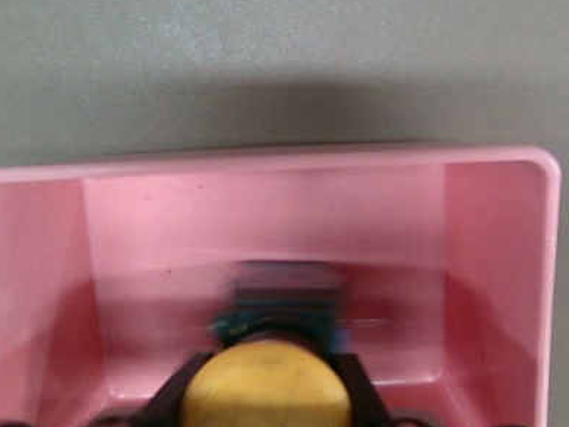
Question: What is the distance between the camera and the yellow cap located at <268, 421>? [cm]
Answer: 12.7

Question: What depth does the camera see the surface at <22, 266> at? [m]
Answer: 0.158

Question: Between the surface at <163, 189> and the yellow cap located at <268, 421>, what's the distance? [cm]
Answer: 9.7

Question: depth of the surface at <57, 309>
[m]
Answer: 0.179

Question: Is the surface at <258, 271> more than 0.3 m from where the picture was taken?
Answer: No.

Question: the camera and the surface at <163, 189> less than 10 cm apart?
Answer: No.

